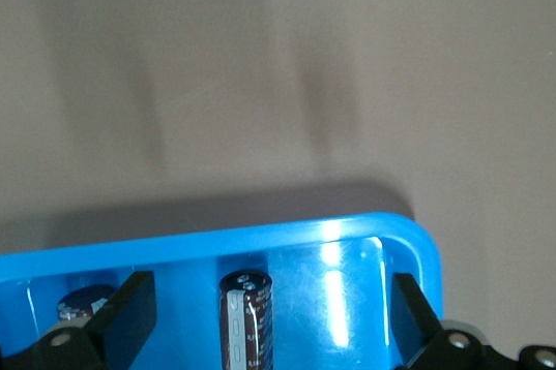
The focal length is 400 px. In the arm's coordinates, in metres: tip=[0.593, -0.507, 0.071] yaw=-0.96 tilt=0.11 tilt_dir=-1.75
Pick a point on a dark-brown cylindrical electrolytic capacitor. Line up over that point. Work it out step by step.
Dark-brown cylindrical electrolytic capacitor: pixel (245, 316)
Where the gripper would land: (271, 245)
Gap right in the image ≈ -0.015 m
Gap up in the image ≈ -0.039 m
Image right, in the arm's axes = (cos(yaw), sin(yaw)) = (cos(-0.96), sin(-0.96)) = (0.574, -0.819)
Image up, in the arm's axes = (-sin(yaw), cos(yaw)) = (0.819, 0.574)
Move = gap right × image right + gap up × image up = -0.015 × (0.574, -0.819) + (-0.039) × (0.819, 0.574) = (-0.041, -0.010) m
New position = tip + move = (0.593, -0.507) + (-0.041, -0.010) = (0.552, -0.517) m
Length of the move = √((-0.041)² + (-0.010)²) = 0.042 m
Lined up already (within 0.02 m)? 0.042 ≥ 0.02, so no
